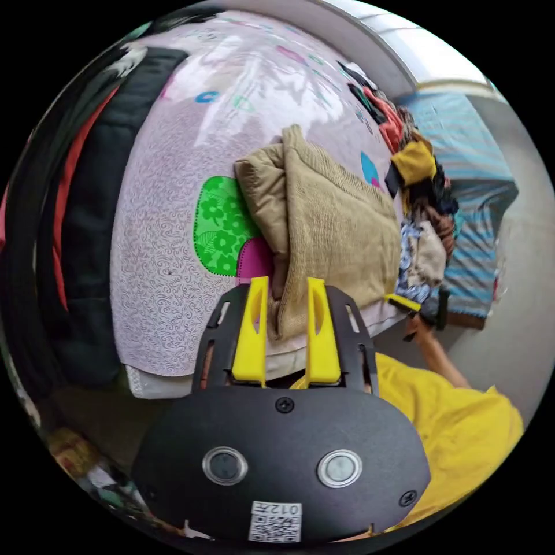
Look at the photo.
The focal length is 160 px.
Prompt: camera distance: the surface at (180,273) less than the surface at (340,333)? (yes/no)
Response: No

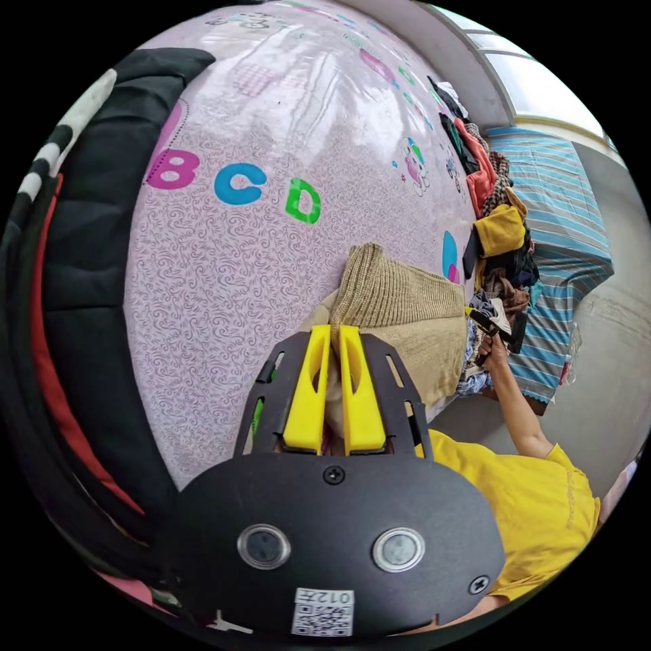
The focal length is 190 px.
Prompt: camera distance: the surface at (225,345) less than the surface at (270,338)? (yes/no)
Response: Yes

